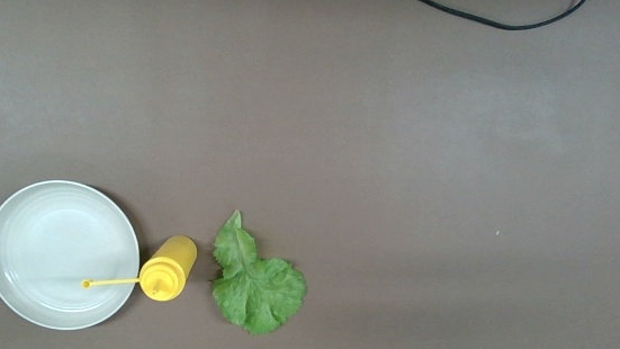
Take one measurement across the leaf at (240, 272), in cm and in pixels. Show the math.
Real size ≈ 14.0 cm
Edges: (215, 247), (287, 318)
Size in pixels = √((287 - 215)² + (318 - 247)²) = 101 px
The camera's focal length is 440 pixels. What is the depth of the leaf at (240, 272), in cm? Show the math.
Distance from the camera = focal length × real size / size in pixels = 440 × 14.0 / 101 = 61.0 cm
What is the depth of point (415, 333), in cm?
62.2
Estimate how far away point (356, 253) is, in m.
0.603
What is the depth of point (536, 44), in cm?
57.2
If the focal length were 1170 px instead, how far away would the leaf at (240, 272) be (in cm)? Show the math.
Distance from the camera = focal length × real size / size in pixels = 1170 × 14.0 / 101 = 162.2 cm
